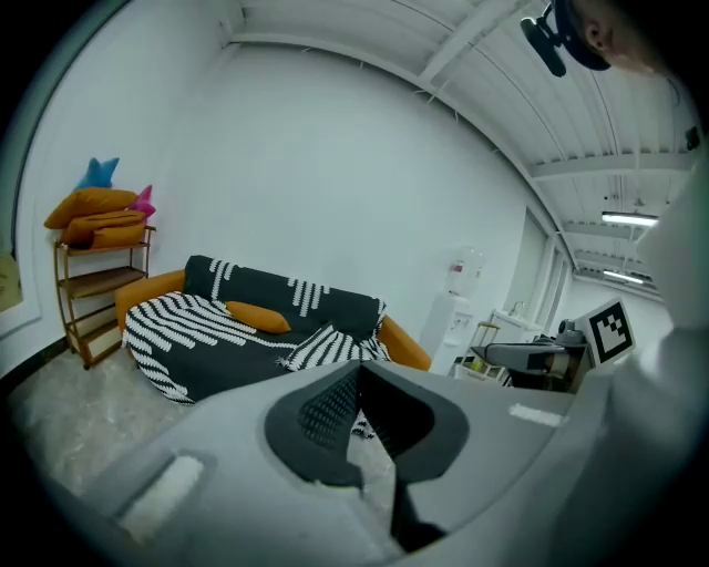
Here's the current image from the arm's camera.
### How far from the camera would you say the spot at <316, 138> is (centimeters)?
101.5 centimeters

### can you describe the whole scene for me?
a gripper with dark textured fingers is in the foreground, facing a couch draped in a black and white patterned cover against a plain white wall. to the left there's a wooden shelf with orange cushions and star-shaped pillows on top, and to the right there's a water dispenser and some cluttered furniture. part of a person's head shows at the top right, near a white ceiling with beams and strip lights.

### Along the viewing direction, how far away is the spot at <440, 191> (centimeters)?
133.8 centimeters

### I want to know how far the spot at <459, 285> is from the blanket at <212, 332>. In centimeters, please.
178.7 centimeters

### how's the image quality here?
a bit soft, with strong fisheye distortion

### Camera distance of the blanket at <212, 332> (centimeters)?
66.4 centimeters

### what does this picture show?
a wide fisheye view from a gripper in a white-walled room with a covered couch, a small wooden shelf and a water dispenser.

